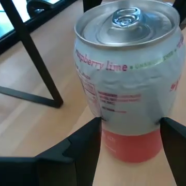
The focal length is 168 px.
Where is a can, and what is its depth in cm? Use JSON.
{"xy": [128, 77], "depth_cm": 8.0}
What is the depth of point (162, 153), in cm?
15.8
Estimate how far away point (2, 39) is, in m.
0.332
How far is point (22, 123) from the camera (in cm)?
20.3
